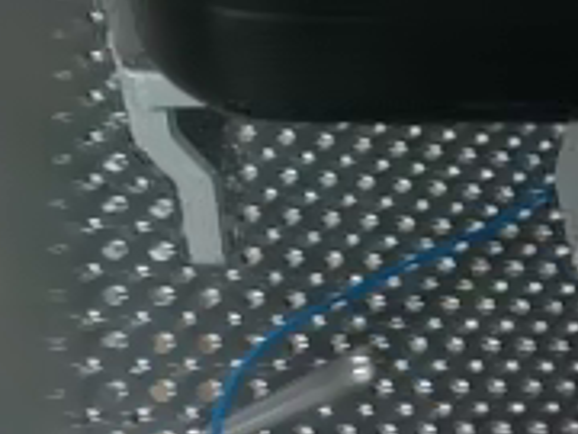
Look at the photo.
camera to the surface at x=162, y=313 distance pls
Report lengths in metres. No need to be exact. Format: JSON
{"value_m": 0.41}
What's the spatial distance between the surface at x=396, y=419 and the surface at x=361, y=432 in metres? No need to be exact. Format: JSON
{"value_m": 0.02}
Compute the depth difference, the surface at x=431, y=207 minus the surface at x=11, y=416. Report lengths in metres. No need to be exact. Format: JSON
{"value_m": 0.10}
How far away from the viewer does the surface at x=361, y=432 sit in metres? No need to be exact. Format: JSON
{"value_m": 0.43}
